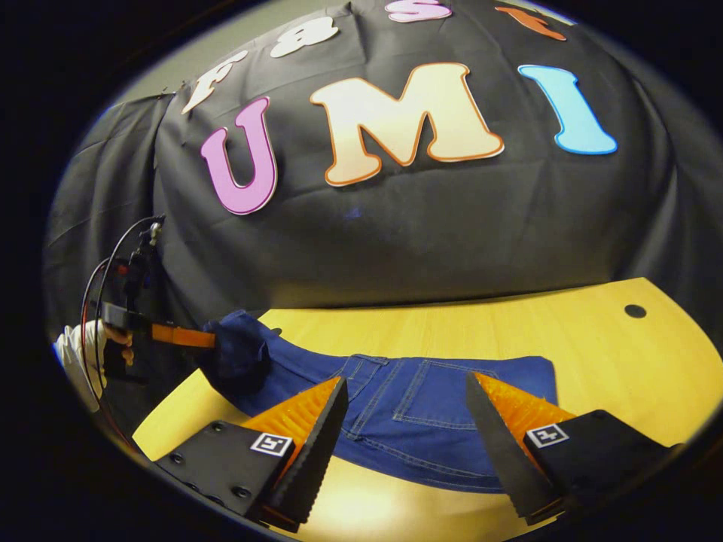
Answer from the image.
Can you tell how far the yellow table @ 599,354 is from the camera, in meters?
0.212 meters
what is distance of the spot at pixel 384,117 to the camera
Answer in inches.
15.7 inches
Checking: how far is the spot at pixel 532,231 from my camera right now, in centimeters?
38.6 centimeters
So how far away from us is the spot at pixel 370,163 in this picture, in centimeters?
44.7 centimeters
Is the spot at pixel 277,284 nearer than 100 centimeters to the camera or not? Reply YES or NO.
YES
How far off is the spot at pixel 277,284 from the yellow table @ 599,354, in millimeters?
784 millimeters
